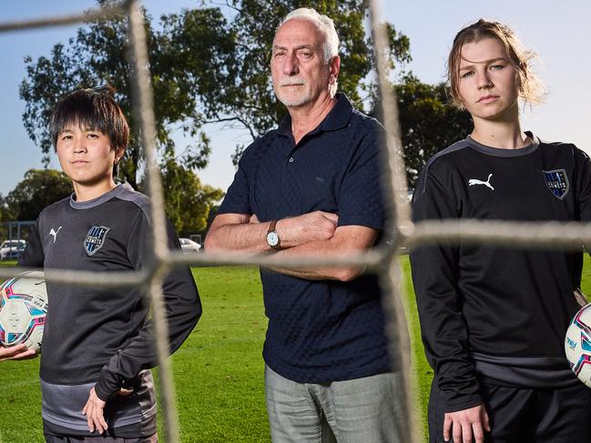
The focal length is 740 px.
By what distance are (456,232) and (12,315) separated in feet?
2.37

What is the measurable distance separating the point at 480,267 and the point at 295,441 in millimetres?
375

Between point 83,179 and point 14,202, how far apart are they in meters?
10.7

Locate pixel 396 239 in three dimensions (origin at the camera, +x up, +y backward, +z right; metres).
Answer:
(-0.02, -0.79, 0.11)

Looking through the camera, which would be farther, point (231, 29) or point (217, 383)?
point (231, 29)

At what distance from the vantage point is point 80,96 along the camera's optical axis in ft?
3.53

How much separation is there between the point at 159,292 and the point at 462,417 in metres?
0.39

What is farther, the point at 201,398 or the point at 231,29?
the point at 231,29

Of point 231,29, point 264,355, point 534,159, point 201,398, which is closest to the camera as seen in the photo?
point 534,159

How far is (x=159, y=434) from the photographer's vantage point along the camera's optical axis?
227cm

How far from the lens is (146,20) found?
888 centimetres

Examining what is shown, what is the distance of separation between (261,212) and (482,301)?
36 cm

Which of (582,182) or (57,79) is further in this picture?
(57,79)

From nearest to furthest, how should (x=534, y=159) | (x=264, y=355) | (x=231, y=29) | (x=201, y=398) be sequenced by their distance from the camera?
(x=534, y=159)
(x=264, y=355)
(x=201, y=398)
(x=231, y=29)

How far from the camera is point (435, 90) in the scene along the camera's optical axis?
27.2 ft

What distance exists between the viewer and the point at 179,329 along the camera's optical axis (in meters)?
0.99

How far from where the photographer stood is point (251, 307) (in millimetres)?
5461

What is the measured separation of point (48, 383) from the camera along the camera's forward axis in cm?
103

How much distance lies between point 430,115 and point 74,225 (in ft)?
21.9

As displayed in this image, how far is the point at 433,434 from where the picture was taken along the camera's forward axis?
3.03ft

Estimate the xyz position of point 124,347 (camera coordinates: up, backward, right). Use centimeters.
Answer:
(-17, -99, -23)

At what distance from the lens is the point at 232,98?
8.20 metres

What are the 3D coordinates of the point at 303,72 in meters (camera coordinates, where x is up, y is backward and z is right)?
(0.22, -1.09, 0.01)
